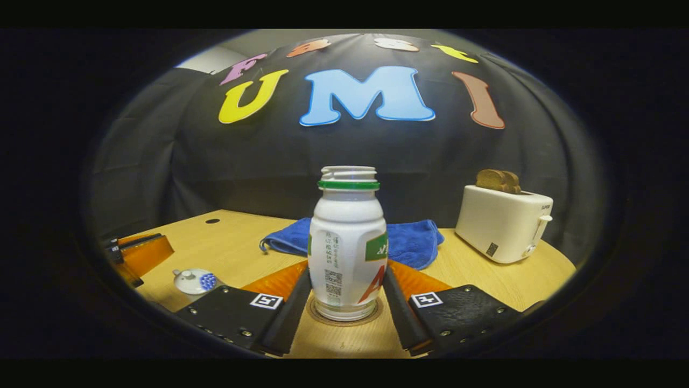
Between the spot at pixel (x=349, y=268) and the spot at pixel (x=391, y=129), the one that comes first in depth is the spot at pixel (x=349, y=268).
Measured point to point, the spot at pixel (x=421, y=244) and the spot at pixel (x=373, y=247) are 21.8 cm apart.
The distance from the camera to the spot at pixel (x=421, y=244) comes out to 28.2 cm.
